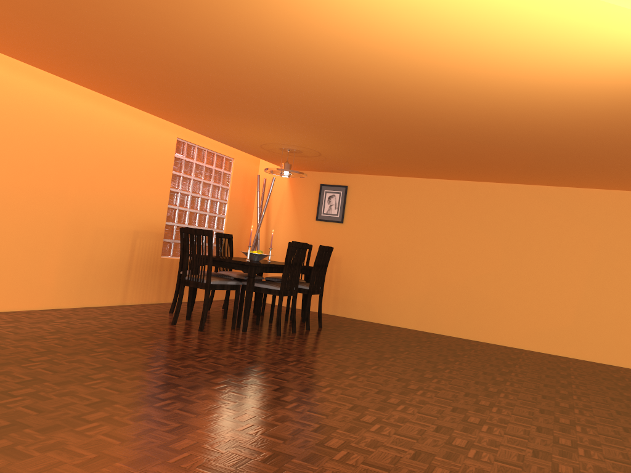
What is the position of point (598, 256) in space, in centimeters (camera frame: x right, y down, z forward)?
(282, 20, 544)

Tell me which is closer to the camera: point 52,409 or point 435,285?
point 52,409

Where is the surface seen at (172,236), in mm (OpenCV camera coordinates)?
(-1497, -3, 5734)

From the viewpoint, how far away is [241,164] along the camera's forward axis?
673cm

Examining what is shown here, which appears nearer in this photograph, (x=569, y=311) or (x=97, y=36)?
(x=97, y=36)

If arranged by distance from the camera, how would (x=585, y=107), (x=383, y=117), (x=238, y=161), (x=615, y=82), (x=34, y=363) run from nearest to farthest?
1. (x=615, y=82)
2. (x=34, y=363)
3. (x=585, y=107)
4. (x=383, y=117)
5. (x=238, y=161)

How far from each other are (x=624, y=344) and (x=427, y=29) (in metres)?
4.38

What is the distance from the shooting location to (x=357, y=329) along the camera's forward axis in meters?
5.54

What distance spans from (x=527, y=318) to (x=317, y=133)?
9.78 ft

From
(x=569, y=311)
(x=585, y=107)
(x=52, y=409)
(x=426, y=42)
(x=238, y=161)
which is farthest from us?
(x=238, y=161)

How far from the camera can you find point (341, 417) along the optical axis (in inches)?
98.8

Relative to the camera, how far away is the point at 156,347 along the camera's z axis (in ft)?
11.5

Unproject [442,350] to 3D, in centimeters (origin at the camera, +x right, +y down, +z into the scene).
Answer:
(114, 102, 491)

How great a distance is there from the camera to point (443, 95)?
3116 millimetres

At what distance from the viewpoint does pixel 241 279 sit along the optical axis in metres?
5.40

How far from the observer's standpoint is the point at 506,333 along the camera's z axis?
574cm

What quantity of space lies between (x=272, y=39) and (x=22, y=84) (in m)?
2.40

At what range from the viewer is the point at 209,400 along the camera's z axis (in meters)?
2.52

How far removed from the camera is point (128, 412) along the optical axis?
7.27 feet

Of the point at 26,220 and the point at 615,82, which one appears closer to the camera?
the point at 615,82

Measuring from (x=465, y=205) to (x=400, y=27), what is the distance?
157 inches

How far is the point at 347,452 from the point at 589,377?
318 cm

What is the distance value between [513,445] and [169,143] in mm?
4304
